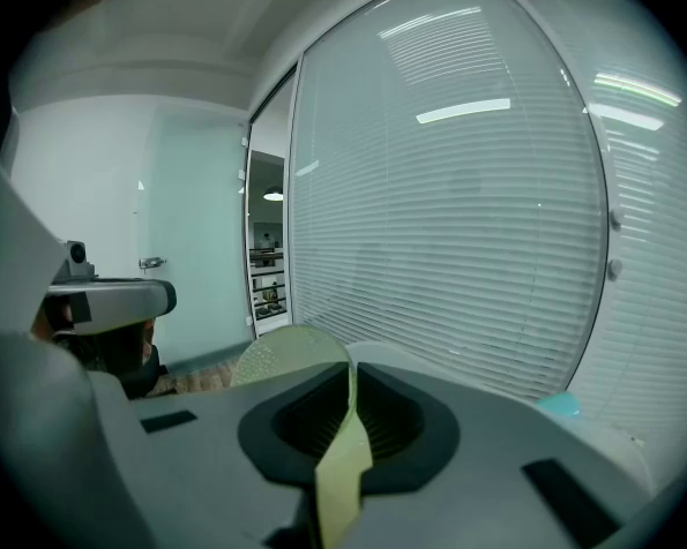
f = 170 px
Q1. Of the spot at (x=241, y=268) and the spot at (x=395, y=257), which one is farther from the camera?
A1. The spot at (x=241, y=268)

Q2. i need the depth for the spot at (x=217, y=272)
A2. About 1213 mm

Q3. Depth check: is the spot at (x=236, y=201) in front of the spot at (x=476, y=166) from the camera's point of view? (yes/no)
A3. No

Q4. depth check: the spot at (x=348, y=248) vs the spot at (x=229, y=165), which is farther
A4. The spot at (x=229, y=165)

